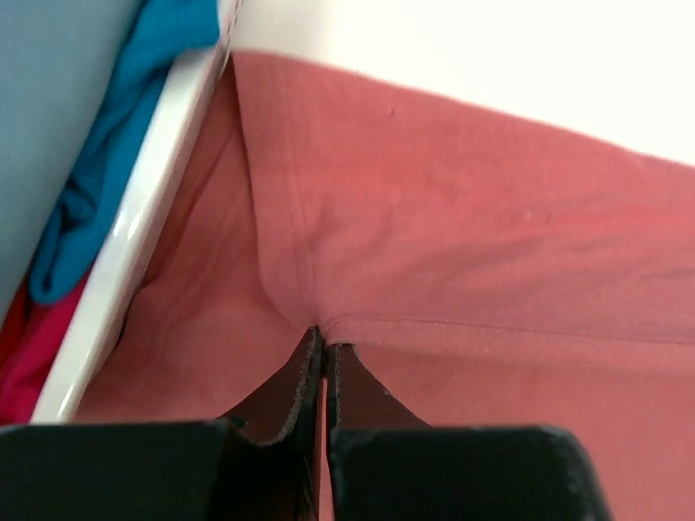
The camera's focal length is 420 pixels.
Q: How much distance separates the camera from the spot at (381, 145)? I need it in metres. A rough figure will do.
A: 0.21 metres
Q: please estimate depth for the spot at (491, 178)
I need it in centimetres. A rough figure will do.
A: 21 centimetres
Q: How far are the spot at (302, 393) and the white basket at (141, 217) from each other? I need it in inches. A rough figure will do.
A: 3 inches
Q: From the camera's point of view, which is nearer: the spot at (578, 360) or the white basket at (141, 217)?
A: the white basket at (141, 217)
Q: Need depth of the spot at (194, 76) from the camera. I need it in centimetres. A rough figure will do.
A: 13 centimetres
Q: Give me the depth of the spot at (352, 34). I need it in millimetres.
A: 216 millimetres
